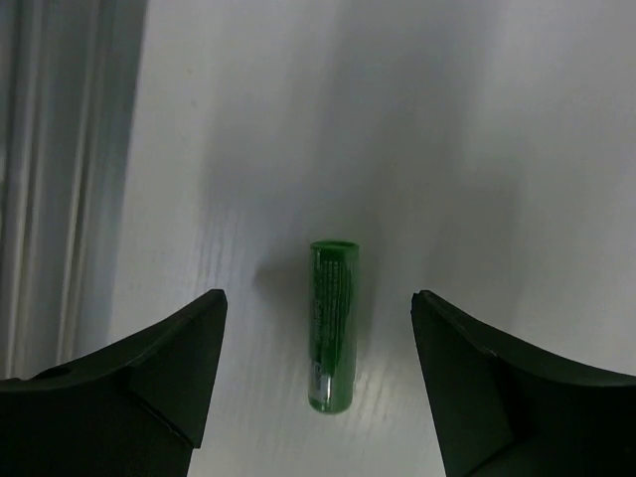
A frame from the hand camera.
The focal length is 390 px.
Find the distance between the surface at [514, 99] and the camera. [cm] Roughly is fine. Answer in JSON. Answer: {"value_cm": 14}
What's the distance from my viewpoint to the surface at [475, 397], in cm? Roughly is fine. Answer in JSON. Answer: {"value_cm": 9}
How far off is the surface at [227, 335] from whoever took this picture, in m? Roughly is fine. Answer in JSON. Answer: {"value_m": 0.17}
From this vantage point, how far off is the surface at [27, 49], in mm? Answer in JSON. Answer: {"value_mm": 167}
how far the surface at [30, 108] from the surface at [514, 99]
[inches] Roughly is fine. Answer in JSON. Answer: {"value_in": 8}
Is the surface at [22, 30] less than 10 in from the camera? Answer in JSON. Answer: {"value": true}
